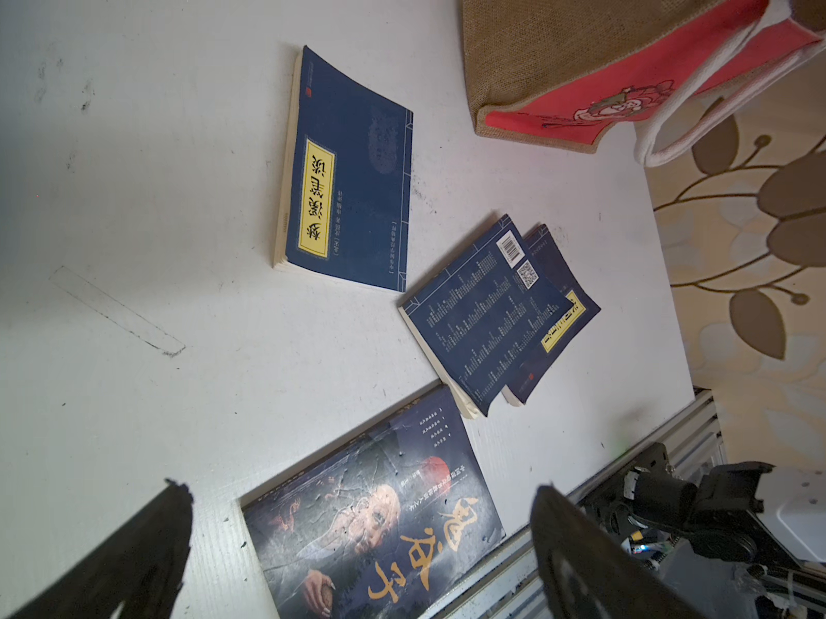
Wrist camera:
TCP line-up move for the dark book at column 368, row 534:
0.005 m right, 0.200 m down.
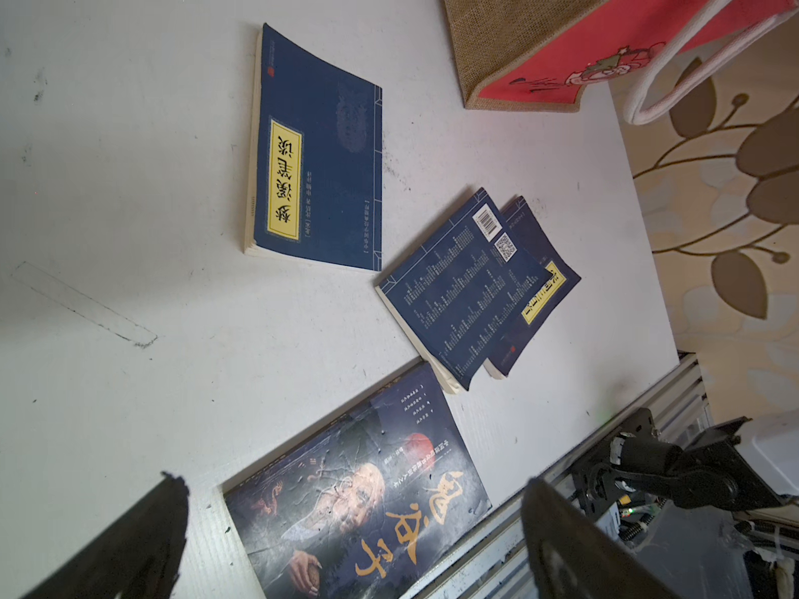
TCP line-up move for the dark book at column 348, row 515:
0.006 m left, 0.187 m down.
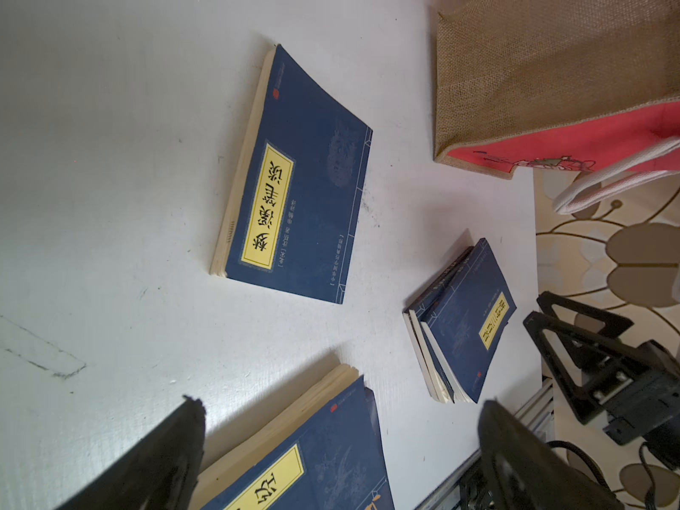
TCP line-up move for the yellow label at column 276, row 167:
0.055 m left, 0.041 m up.
